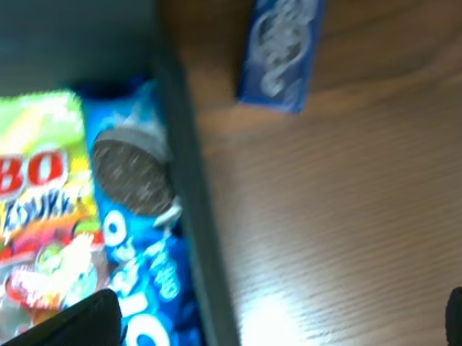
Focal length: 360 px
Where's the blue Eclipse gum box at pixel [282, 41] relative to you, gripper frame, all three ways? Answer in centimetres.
right 0.2cm; up 6.2cm; forward 14.1cm
